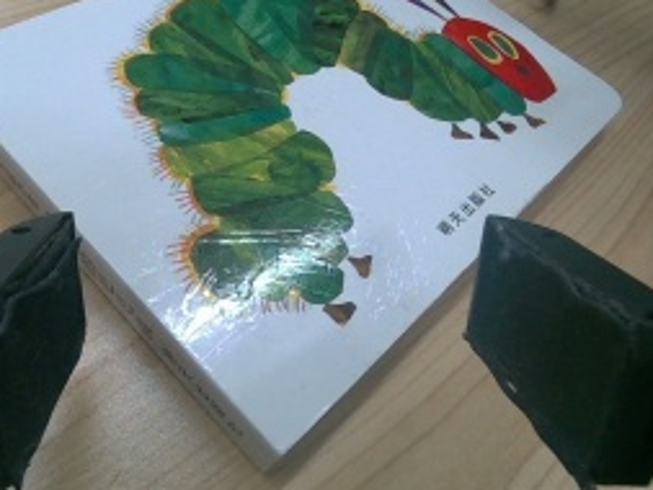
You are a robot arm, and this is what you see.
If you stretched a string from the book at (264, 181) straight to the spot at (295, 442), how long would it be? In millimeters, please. 61 millimeters
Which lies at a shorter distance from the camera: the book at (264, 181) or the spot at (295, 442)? the spot at (295, 442)
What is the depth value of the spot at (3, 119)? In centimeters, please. 12.1 centimeters
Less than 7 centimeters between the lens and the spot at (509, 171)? no
